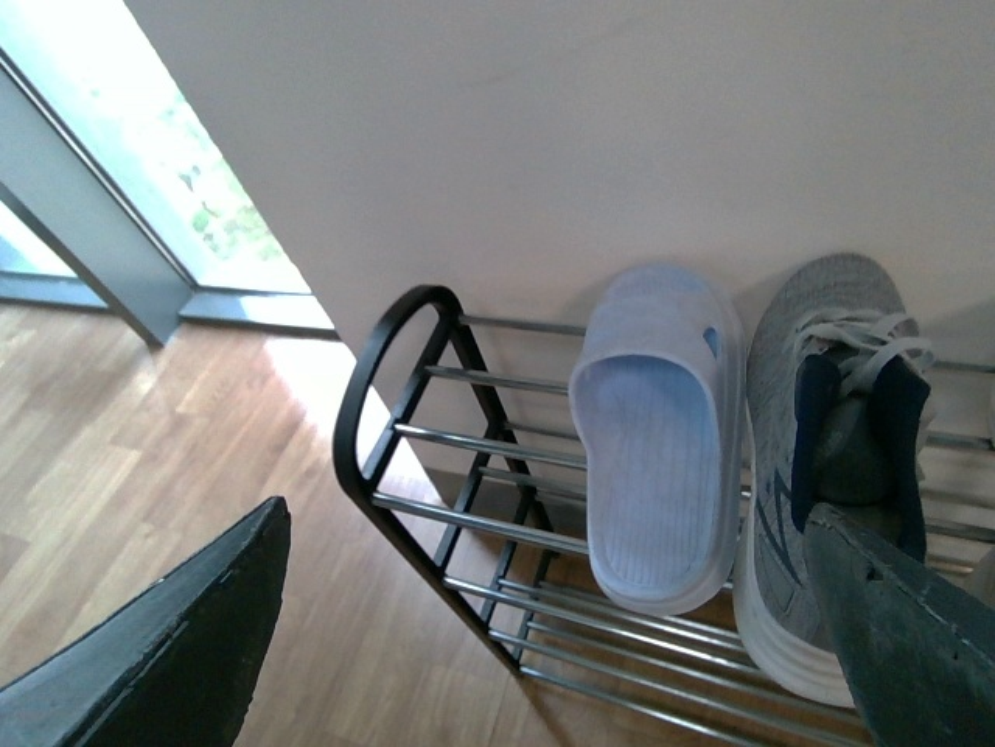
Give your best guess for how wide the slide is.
95 mm
